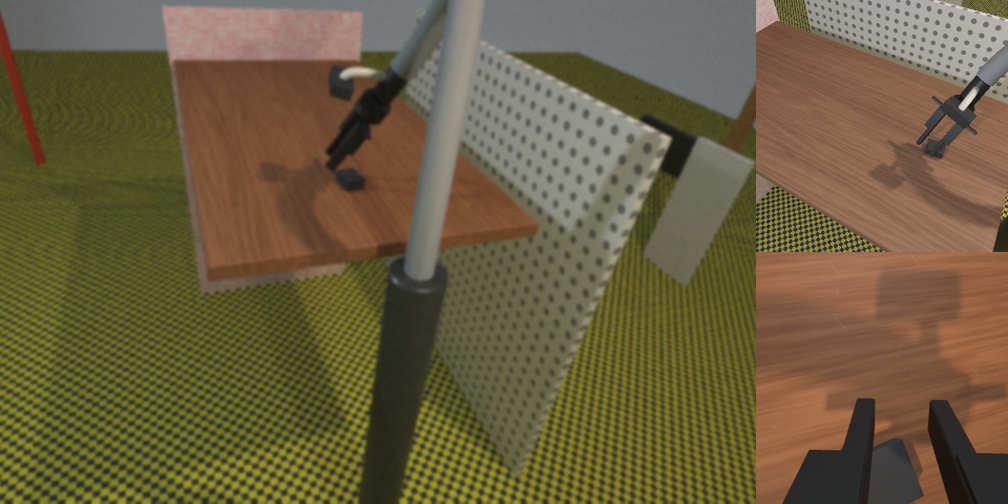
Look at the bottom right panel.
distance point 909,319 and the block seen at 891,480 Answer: 127 mm.
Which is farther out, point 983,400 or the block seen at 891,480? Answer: Point 983,400.
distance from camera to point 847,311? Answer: 204 mm.
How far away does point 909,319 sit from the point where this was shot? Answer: 213 mm.
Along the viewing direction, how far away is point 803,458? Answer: 178 mm.
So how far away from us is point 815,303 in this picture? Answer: 201 mm.
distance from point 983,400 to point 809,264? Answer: 185 mm.
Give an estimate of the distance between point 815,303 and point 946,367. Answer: 120 mm.
